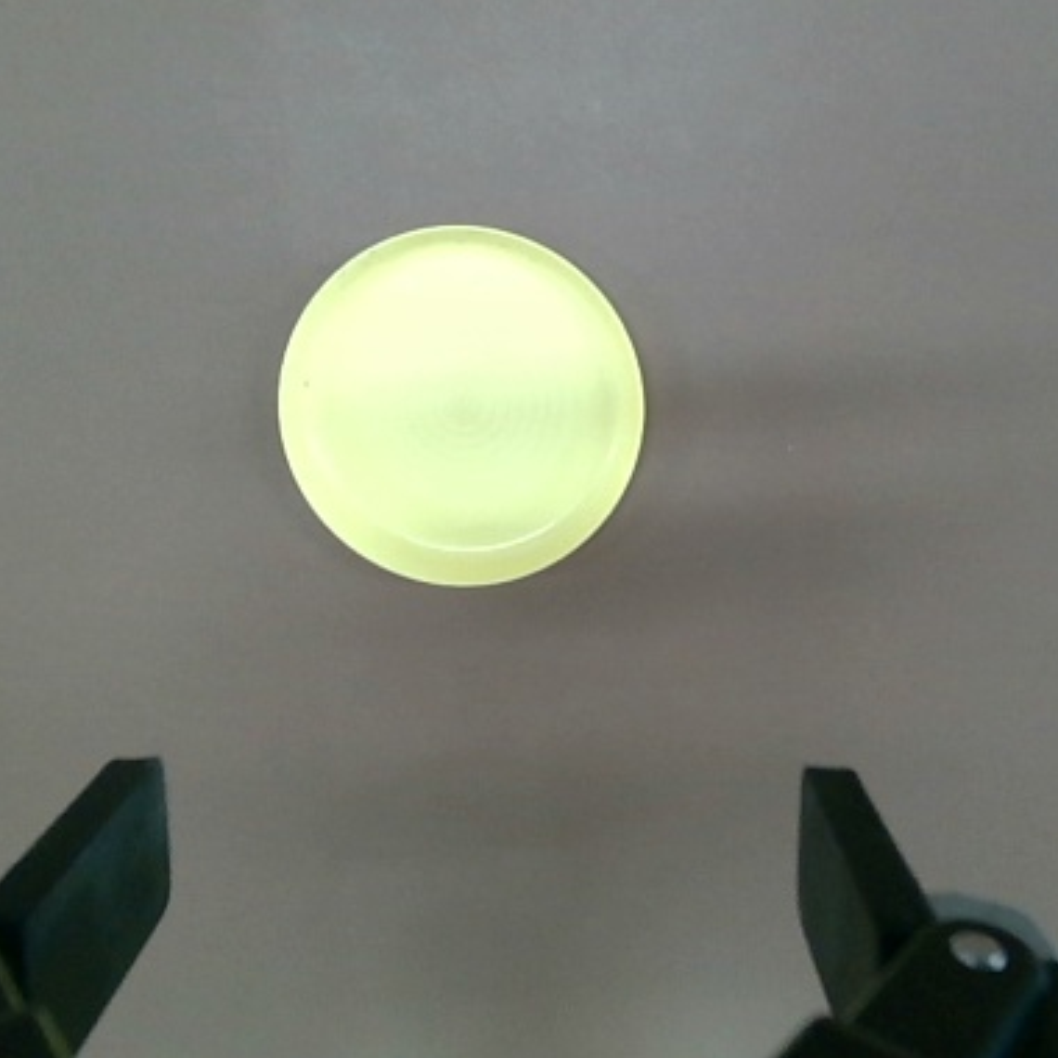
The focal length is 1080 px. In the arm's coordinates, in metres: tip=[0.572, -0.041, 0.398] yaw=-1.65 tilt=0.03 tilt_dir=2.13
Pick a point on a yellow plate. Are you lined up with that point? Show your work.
Yellow plate: pixel (460, 385)
Where the gripper would land: (556, 408)
Gap right in the picture ≈ -0.049 m
Gap up in the picture ≈ 0.012 m
Picture right, in the arm's axes = (cos(yaw), sin(yaw)) = (cos(-1.65), sin(-1.65)) = (-0.079, -0.997)
Picture up, in the arm's axes = (-sin(yaw), cos(yaw)) = (0.997, -0.079)
Move = gap right × picture right + gap up × picture up = -0.049 × (-0.079, -0.997) + 0.012 × (0.997, -0.079) = (0.016, 0.048) m
Target = tip + move = (0.572, -0.041) + (0.016, 0.048) = (0.588, 0.007) m
Distance to move = √(0.016² + 0.048²) = 0.051 m
Lined up (within 0.02 m)? 0.051 ≥ 0.02, so no
